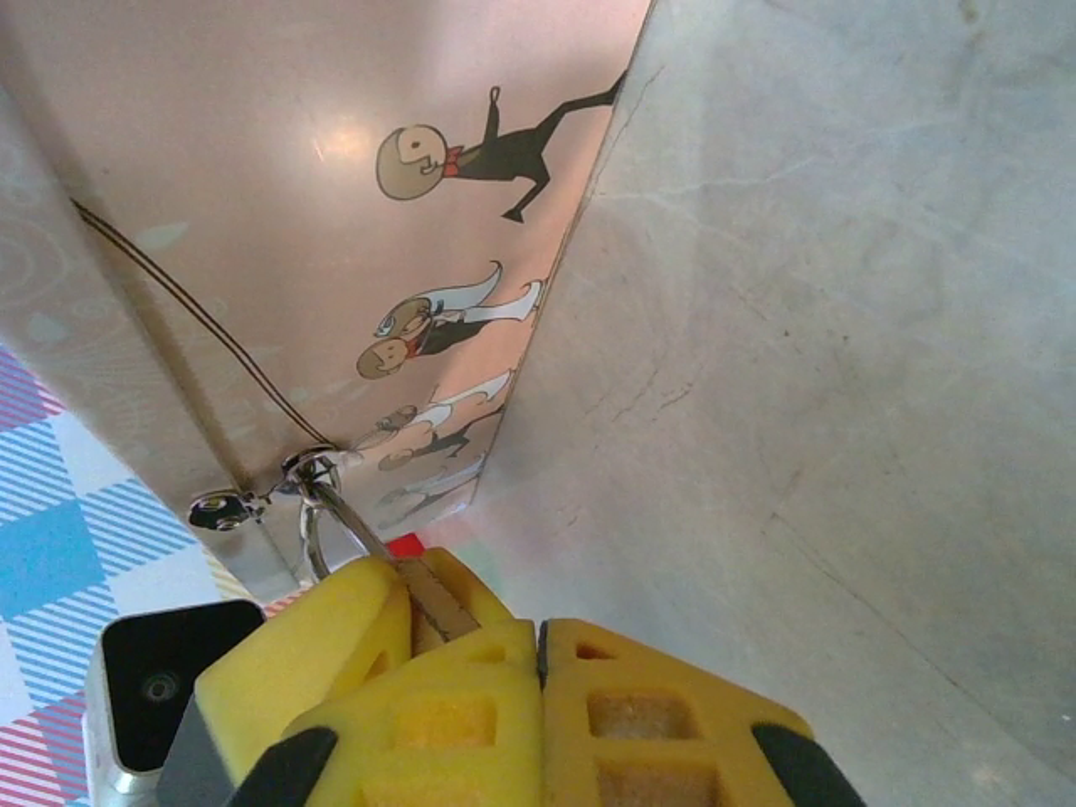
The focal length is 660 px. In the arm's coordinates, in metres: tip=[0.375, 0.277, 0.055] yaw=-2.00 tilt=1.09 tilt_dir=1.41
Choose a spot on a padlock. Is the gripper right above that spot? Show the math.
Padlock: pixel (434, 597)
Spot straight below the gripper: (754, 545)
Gap right in the picture ≈ -0.022 m
Gap up in the picture ≈ -0.008 m
Picture right, in the arm's axes = (cos(yaw), sin(yaw)) = (cos(-2.00), sin(-2.00)) = (-0.416, -0.909)
Picture up, in the arm's axes = (-sin(yaw), cos(yaw)) = (0.909, -0.416)
Move = gap right × picture right + gap up × picture up = -0.022 × (-0.416, -0.909) + (-0.008) × (0.909, -0.416) = (0.002, 0.023) m
New position = tip + move = (0.375, 0.277) + (0.002, 0.023) = (0.377, 0.300) m
Length of the move = √(0.002² + 0.023²) = 0.023 m
Lined up (within 0.02 m)? 0.023 ≥ 0.02, so no
